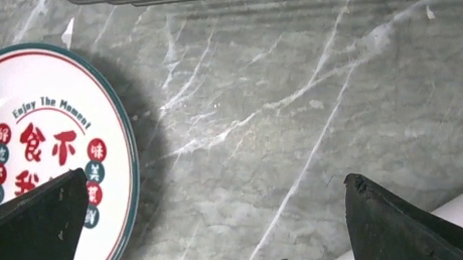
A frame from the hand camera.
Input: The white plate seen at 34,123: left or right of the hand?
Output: left
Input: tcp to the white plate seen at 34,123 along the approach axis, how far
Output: around 5.6 in
